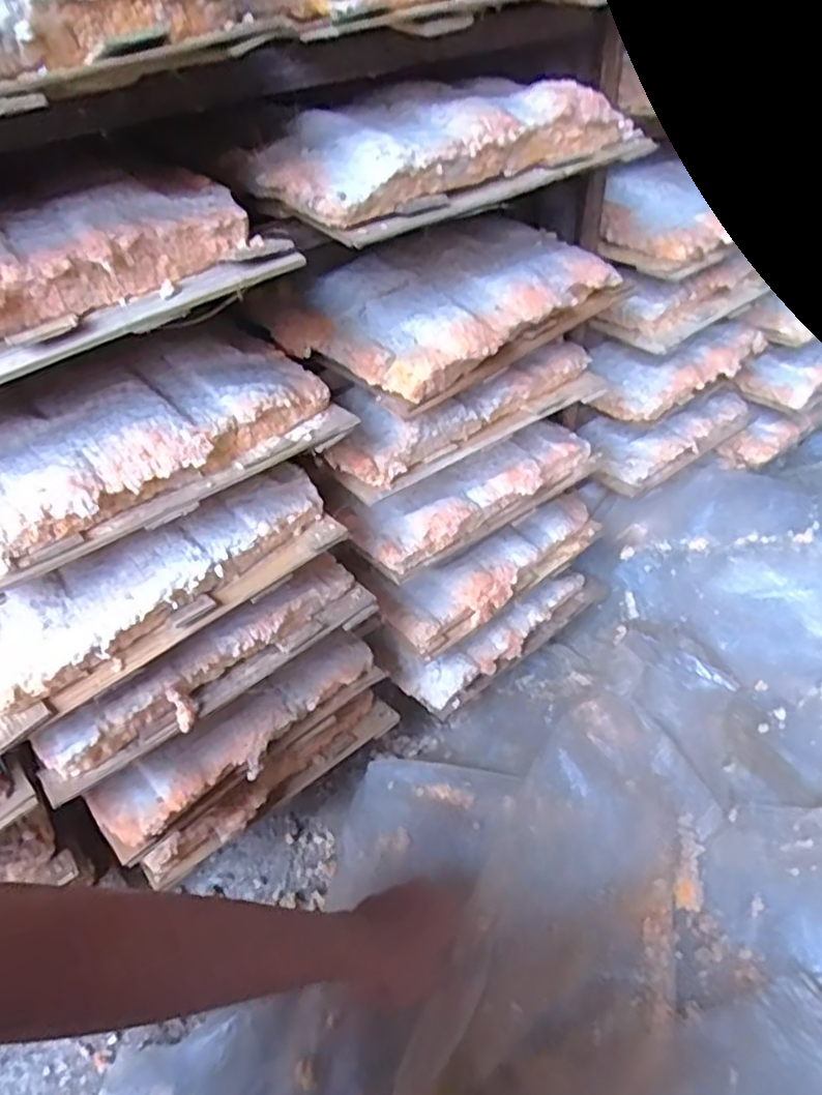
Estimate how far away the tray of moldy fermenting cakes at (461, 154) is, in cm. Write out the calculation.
Opposite edges: (216, 168), (652, 145)
Physical size ≈ 24.9 cm
Size in the image = √((652 - 216)² + (168 - 145)²) = 437 px
Focal length ≈ 690 px
Distance = focal length × physical size / size in the image = 690 × 24.9 / 437 = 39.3 cm
